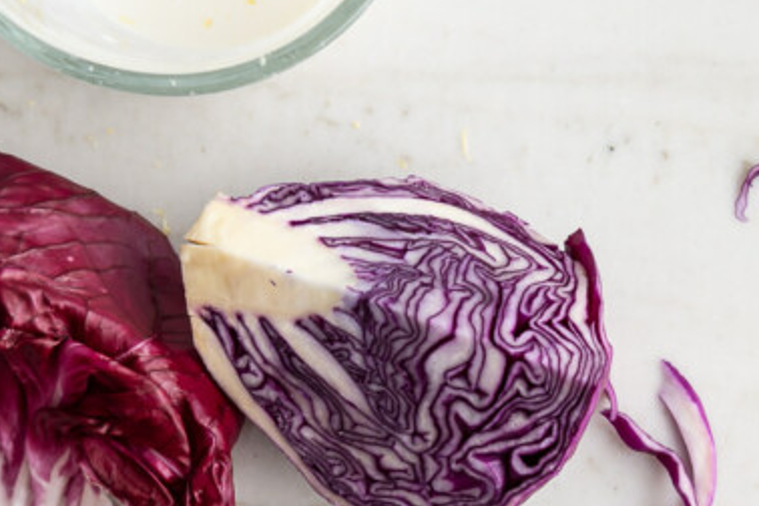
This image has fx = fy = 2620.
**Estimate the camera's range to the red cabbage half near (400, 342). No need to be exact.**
622 millimeters

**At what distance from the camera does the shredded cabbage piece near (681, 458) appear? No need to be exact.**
660 millimeters

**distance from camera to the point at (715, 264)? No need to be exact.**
664 millimeters

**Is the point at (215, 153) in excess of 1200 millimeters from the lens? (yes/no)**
No

